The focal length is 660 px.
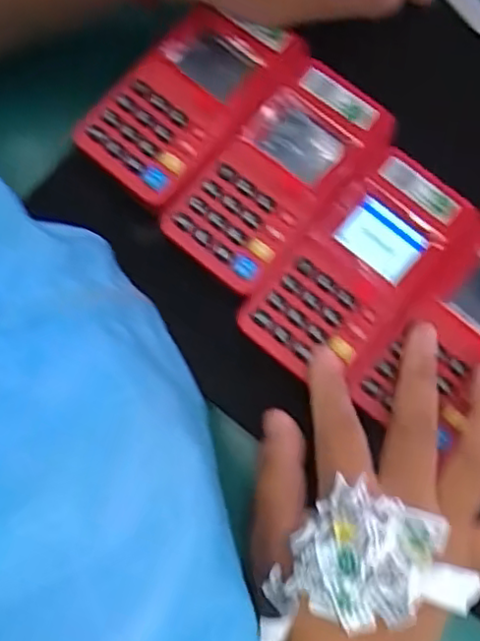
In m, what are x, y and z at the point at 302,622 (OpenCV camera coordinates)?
(0.024, 0.116, 0.244)

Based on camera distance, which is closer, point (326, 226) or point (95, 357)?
point (95, 357)

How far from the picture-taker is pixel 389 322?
1.024 feet

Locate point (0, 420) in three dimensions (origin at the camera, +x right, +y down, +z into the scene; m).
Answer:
(-0.071, 0.030, 0.199)

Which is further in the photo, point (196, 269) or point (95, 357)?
point (196, 269)

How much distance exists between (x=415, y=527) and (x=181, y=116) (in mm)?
229

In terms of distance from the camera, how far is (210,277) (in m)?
0.332

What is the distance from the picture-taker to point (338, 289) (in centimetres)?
31.8

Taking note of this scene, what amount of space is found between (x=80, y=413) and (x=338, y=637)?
5.13 inches

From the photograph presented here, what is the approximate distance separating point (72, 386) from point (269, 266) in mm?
135

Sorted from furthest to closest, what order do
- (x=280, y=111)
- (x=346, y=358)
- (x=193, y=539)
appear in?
(x=280, y=111)
(x=346, y=358)
(x=193, y=539)

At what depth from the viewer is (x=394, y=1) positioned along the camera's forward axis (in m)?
0.358

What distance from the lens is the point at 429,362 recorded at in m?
0.282

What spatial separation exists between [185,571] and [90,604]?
0.120 ft

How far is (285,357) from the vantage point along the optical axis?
315 mm

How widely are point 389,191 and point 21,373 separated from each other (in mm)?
203

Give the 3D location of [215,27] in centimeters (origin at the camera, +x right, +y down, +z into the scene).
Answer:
(-1.2, -15.1, 35.5)

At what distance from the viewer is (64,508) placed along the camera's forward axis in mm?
197

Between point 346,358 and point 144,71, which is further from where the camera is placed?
point 144,71

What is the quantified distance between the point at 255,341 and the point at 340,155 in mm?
104

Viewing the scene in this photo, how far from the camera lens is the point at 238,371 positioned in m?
0.324

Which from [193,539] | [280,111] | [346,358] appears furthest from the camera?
[280,111]

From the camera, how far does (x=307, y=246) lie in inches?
12.65
